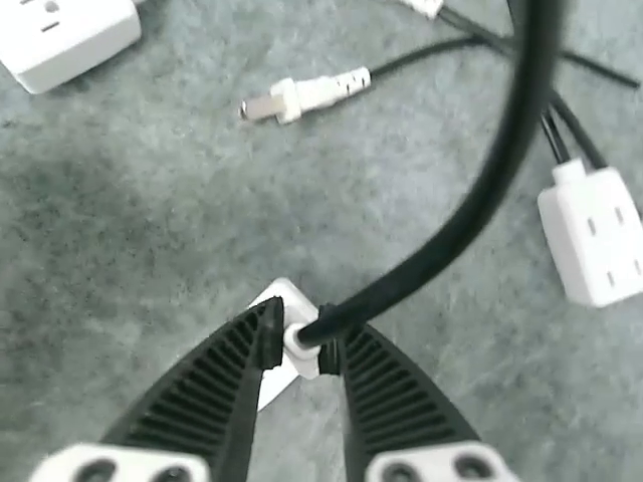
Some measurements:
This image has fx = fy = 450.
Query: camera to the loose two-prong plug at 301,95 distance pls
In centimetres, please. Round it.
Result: Roughly 17 centimetres.
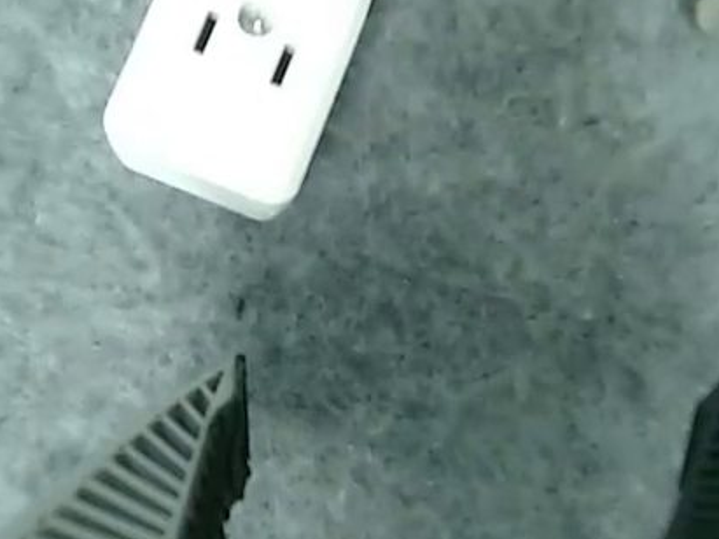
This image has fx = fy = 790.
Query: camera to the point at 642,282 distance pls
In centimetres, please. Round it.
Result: Roughly 15 centimetres.
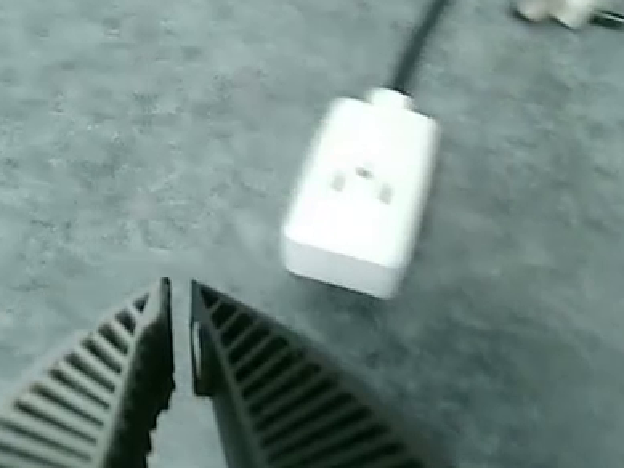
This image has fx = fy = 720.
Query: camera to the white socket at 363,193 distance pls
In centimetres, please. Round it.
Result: Roughly 18 centimetres.
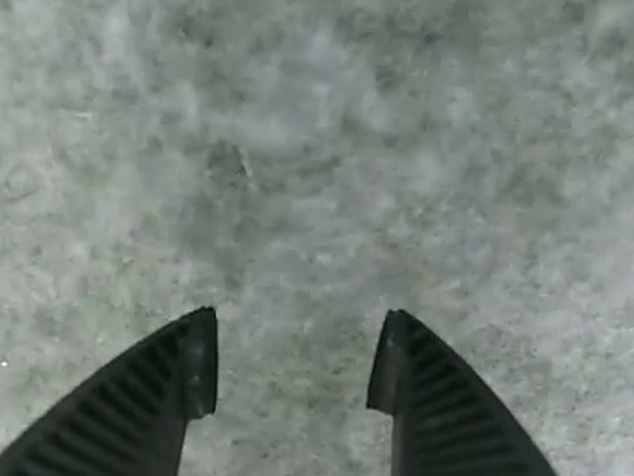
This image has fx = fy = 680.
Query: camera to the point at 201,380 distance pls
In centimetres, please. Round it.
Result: Roughly 11 centimetres.
